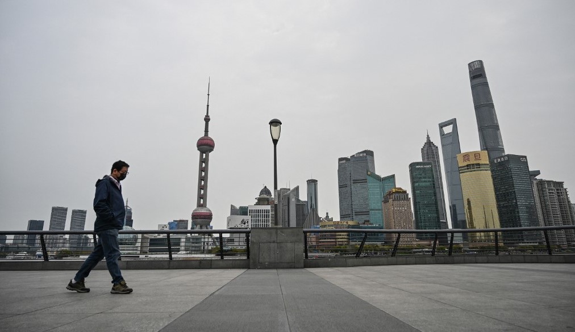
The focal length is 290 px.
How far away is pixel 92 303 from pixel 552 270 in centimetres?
868

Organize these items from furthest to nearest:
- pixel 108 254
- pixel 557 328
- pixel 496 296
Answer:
pixel 108 254, pixel 496 296, pixel 557 328

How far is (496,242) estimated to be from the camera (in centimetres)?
930

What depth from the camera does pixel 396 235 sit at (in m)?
9.24

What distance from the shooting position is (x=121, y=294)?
3.75 m

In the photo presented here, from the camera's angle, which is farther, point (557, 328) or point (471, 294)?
point (471, 294)

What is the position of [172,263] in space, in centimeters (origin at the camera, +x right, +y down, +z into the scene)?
(-329, 278, 820)

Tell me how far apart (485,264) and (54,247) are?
12881 mm

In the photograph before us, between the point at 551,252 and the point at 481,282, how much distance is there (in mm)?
7624

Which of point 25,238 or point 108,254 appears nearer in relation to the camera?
point 108,254

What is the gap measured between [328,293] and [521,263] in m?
9.15

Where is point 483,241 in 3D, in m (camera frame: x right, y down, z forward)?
(6.40, 2.46, 9.35)

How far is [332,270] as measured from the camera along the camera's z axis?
23.3 ft

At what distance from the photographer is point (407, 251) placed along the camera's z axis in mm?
9617

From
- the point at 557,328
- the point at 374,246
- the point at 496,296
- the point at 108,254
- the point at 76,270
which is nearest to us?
the point at 557,328

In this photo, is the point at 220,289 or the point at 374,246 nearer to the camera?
the point at 220,289

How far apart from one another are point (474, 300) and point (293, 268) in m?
5.16

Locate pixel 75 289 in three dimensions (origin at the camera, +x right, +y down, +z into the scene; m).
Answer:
(-2.84, 1.65, 3.85)

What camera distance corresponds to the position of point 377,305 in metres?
2.86

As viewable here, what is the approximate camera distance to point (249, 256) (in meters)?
8.27

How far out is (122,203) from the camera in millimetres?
4246

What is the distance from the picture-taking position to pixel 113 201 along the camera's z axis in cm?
412

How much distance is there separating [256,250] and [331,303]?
5095 mm
